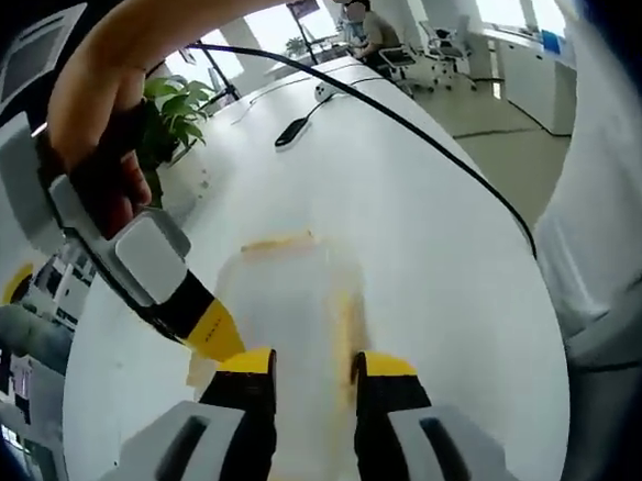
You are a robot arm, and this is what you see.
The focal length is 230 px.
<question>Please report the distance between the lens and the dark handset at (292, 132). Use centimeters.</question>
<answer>It's roughly 47.0cm from the lens.</answer>
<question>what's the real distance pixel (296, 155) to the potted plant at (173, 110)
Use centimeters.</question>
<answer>Roughly 27.6cm in a straight line.</answer>
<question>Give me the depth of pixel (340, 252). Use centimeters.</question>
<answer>The depth is 24.4cm.</answer>
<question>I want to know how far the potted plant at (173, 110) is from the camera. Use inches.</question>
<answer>Depth: 13.3in.</answer>
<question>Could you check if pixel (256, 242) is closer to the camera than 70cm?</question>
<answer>Yes</answer>
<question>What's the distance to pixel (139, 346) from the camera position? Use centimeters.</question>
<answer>Roughly 26.8cm from the viewpoint.</answer>
